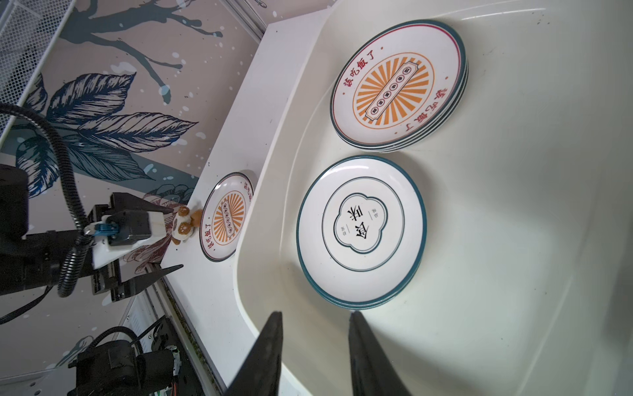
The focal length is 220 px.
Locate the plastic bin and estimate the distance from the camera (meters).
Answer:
(513,205), 0.219 meters

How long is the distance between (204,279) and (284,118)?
369 mm

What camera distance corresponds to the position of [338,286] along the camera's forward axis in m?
0.285

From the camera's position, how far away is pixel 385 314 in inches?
10.19

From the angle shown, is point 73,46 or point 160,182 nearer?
point 73,46

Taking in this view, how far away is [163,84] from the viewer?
1.849 ft

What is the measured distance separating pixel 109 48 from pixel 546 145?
76.5 centimetres

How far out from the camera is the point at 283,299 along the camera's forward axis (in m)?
0.321

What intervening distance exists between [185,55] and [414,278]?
2.303 feet

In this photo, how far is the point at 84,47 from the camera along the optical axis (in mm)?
456

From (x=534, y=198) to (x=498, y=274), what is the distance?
76 millimetres

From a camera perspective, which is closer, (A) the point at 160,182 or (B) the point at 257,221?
(B) the point at 257,221

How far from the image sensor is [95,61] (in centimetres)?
47.2

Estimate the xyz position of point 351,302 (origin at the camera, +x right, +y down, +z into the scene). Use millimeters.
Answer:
(43, 119, 261)

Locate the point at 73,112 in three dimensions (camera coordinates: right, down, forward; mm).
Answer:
(-513, -164, 471)

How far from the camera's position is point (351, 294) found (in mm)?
269

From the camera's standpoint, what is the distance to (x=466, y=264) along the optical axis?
0.749 ft

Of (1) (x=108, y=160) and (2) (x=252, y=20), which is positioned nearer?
(1) (x=108, y=160)
